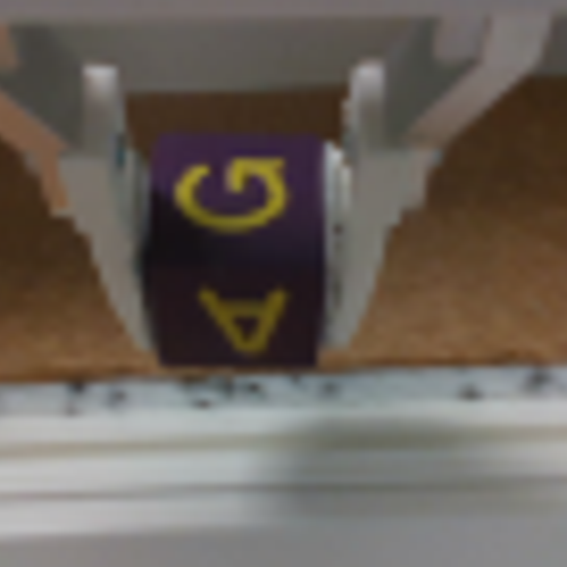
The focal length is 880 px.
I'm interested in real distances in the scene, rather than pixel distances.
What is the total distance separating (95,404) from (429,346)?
0.10m

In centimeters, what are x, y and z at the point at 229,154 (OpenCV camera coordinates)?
(-1.1, -2.5, 17.0)

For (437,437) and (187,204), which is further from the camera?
(437,437)

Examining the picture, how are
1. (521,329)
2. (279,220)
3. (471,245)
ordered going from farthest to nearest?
1. (471,245)
2. (521,329)
3. (279,220)

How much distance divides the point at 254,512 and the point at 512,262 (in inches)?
5.01

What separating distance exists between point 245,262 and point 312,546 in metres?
0.09

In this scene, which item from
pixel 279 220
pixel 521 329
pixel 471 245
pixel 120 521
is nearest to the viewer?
pixel 279 220

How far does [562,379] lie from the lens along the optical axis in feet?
0.79

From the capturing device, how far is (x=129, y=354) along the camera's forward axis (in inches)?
9.72

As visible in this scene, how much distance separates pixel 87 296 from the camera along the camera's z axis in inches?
11.07

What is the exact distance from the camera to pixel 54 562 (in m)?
0.21

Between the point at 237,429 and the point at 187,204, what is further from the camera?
the point at 237,429

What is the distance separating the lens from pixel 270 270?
160mm

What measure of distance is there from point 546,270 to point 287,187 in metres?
0.14

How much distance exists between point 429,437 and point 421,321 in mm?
41

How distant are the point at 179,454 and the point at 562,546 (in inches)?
3.87

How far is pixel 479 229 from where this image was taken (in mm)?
315

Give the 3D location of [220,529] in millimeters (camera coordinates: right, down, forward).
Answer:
(-15, 61, 216)

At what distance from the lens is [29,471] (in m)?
0.23

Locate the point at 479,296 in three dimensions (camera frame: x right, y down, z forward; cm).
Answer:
(6.0, 0.4, 27.1)

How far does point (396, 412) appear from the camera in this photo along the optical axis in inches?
9.39

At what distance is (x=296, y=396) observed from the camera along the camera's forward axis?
24.4 cm

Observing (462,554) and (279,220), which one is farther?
(462,554)
